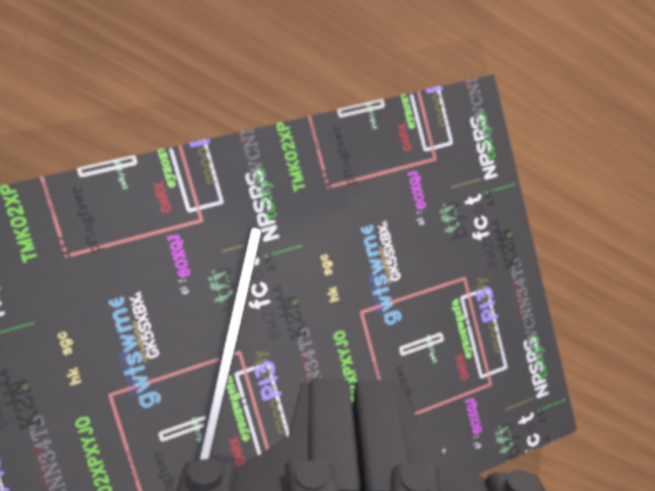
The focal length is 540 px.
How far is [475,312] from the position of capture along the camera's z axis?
0.566 feet

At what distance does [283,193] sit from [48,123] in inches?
2.71

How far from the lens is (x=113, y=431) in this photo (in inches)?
5.50

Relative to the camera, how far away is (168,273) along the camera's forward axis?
14.5cm

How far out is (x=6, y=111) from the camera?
147 millimetres

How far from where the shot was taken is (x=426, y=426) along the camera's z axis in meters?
0.167

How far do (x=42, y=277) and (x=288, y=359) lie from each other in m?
0.069

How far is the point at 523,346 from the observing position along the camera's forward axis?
0.583 ft

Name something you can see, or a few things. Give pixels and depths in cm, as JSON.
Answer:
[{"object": "book", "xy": [137, 297], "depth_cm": 14.2}, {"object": "hex key", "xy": [229, 344], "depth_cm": 14.6}]

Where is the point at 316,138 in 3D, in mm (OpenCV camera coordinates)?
(-3, -31, 158)

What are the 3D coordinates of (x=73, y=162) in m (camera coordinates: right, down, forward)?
(-0.072, -0.024, 0.152)

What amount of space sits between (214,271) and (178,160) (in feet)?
0.103

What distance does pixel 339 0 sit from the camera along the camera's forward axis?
0.177 metres

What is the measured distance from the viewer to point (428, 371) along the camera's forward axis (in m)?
0.167

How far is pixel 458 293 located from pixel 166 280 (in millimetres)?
89
